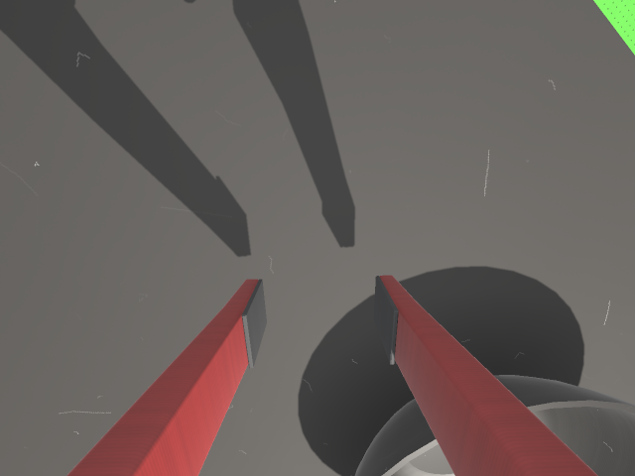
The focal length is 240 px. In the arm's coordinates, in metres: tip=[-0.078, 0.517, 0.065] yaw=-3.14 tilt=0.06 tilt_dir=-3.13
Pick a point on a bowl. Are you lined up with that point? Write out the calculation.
Bowl: pixel (573, 426)
Going straight down, the gripper lands at: (315, 269)
Gap right in the image: about 0.139 m
Gap up in the image: about -0.094 m
Image right, in the arm's axes = (cos(yaw), sin(yaw)) = (cos(-3.14), sin(-3.14)) = (-1.000, -0.002)
Image up, in the arm's axes = (-sin(yaw), cos(yaw)) = (0.002, -1.000)
Move = gap right * image right + gap up * image up = 0.139 * (-1.000, -0.002) + (-0.094) * (0.002, -1.000) = (-0.139, 0.094) m
Target = tip + move = (-0.078, 0.517) + (-0.139, 0.094) = (-0.217, 0.611) m
Length of the move = sqrt((-0.139)^2 + 0.094^2) = 0.168 m
Lined up (within 0.02 m)? 0.168 >= 0.02, so no
